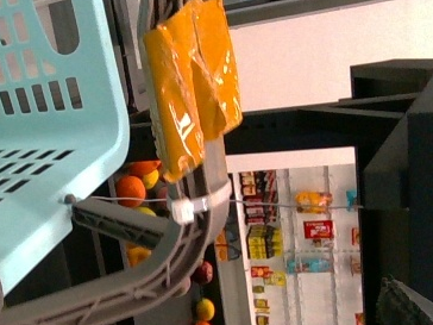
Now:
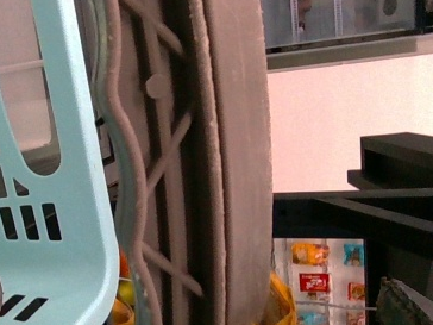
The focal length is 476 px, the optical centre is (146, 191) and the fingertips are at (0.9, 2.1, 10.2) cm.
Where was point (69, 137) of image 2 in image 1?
[85, 21]
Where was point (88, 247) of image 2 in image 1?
[104, 111]
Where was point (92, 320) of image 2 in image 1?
[110, 160]
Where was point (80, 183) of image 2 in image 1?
[95, 58]
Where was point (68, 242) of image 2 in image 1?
[87, 108]
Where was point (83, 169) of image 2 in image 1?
[98, 45]
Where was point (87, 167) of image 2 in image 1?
[100, 43]
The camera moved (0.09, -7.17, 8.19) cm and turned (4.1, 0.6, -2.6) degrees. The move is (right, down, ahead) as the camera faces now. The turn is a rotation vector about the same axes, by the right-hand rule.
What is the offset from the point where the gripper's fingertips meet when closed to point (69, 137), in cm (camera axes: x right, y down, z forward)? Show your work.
Match in image 1: (85, 21)
Lens distortion: small
Without the rotation = (85, 21) rotated by (-4.1, -0.6, 2.6) degrees = (88, 56)
Shift in y = 56 - 137 = -81 px
Pixels from centre = 56 - 191 = -135 px
Depth = (focal length * move down - pixels from centre * move ahead) / shift = (476 * (-7.17) - (-135) * 8.19) / (-81) = (-3412.92 - (-1105.65)) / (-81) = -2307.27 / (-81) = 28.5 cm
Right of the camera = (x - centre x) * depth / focal length = (69 - 146) * 28.5 / 476 = -4.6 cm
Down from the camera = (y - centre y) * depth / focal length = (137 - 191) * 28.5 / 476 = -3.2 cm
Offset = (right, down, depth) - fingertips = (-4.6, -3.2, 28.5) - (0.9, 2.1, 10.2) = (-5.5, -5.3, 18.3) cm
Would closing now pinch that exact spot? no
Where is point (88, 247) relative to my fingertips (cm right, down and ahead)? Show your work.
Match in image 1: (104, 111)
Lens distortion: small
Without the rotation = (104, 111) rotated by (-4.1, -0.6, 2.6) degrees = (102, 144)
Shift in y = 144 - 247 = -103 px
Pixels from centre = 144 - 191 = -47 px
Depth = (focal length * move down - pixels from centre * move ahead) / shift = (476 * (-7.17) - (-47) * 8.19) / (-103) = (-3412.92 - (-384.93)) / (-103) = -3027.99 / (-103) = 29.4 cm
Right of the camera = (x - centre x) * depth / focal length = (88 - 146) * 29.4 / 476 = -3.6 cm
Down from the camera = (y - centre y) * depth / focal length = (247 - 191) * 29.4 / 476 = 3.5 cm
Offset = (right, down, depth) - fingertips = (-3.6, 3.5, 29.4) - (0.9, 2.1, 10.2) = (-4.5, 1.4, 19.2) cm
Would closing now pinch that exact spot? no
